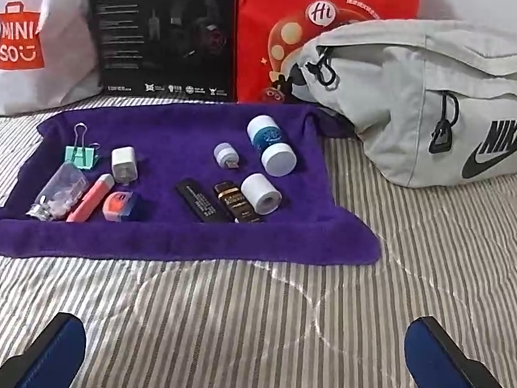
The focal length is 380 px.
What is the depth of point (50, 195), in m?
0.347
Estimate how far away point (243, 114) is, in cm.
46.1
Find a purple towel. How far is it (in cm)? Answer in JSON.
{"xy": [175, 139], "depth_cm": 45.9}
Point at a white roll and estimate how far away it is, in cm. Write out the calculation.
Pixel: (260, 191)
Edges: (249, 177), (274, 210)
Apparent span = sqrt((274 - 249)^2 + (210 - 177)^2) = 41 px
Real span: about 4.2 cm
Distance = focal length * real span / apparent span = 380 * 4.2 / 41 = 38.9 cm
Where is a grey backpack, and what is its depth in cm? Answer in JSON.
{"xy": [443, 103], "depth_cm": 33.4}
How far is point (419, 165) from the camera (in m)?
0.377
